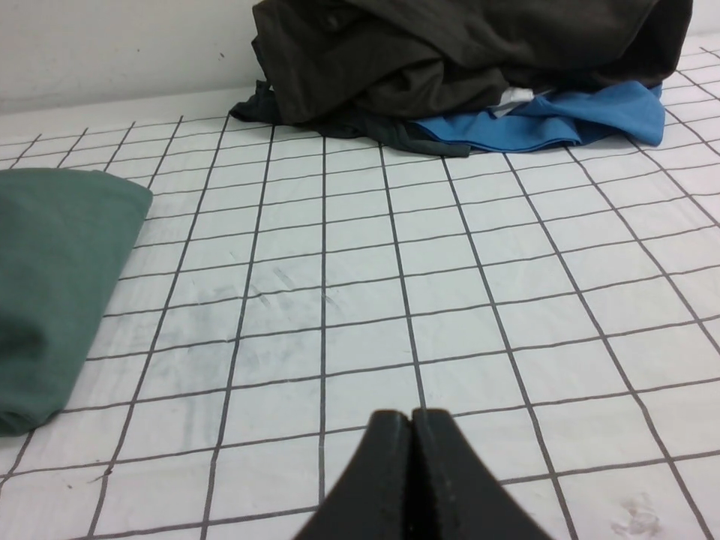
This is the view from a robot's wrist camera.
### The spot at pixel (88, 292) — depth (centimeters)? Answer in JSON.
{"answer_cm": 40.2}

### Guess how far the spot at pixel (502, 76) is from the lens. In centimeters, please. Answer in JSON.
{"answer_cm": 55.2}

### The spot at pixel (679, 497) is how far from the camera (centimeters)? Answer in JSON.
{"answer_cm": 25.6}

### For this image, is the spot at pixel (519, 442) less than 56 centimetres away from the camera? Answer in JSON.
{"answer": true}

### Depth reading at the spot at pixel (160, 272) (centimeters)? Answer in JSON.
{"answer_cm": 44.9}

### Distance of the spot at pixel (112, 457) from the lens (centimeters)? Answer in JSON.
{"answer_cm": 31.8}

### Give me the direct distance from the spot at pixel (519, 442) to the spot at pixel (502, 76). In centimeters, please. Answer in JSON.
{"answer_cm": 35.4}

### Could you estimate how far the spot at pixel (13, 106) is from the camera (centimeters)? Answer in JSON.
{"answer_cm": 77.3}

